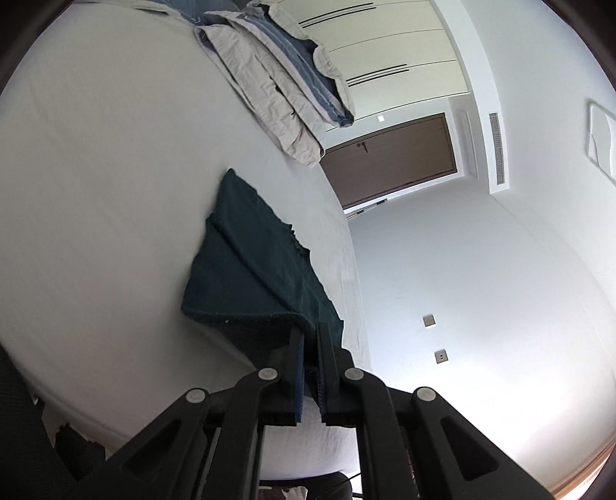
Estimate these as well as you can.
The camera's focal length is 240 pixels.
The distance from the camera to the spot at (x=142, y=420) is 5.0 inches.
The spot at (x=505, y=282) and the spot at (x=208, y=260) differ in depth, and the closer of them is the spot at (x=208, y=260).
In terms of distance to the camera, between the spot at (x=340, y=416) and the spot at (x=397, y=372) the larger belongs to the spot at (x=397, y=372).
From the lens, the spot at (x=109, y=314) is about 5.5 inches away.
